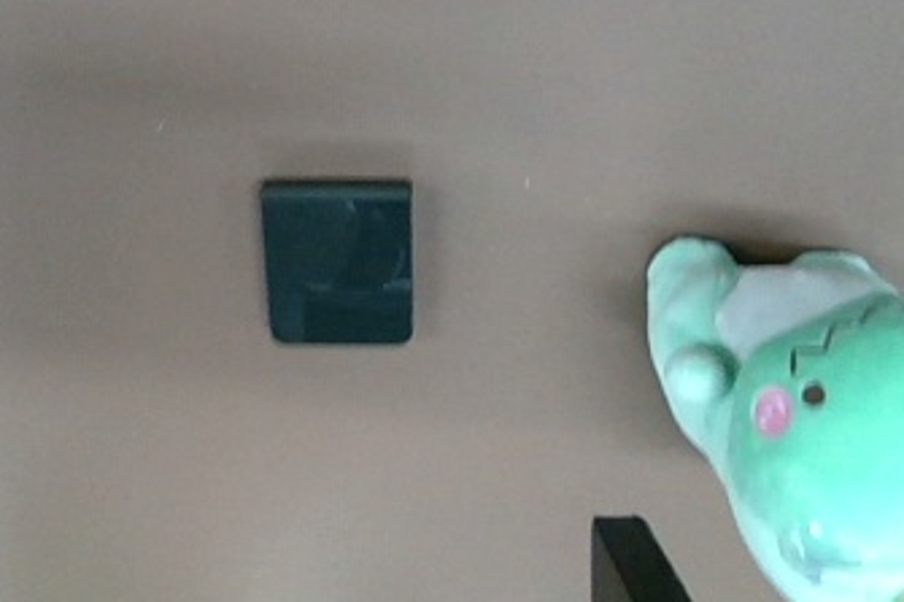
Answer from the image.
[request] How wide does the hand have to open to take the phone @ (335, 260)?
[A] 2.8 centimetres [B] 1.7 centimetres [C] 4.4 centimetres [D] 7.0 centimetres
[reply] D
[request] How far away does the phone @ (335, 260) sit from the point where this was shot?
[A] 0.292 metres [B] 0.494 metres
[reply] B
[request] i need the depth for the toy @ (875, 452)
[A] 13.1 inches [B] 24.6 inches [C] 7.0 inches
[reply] A
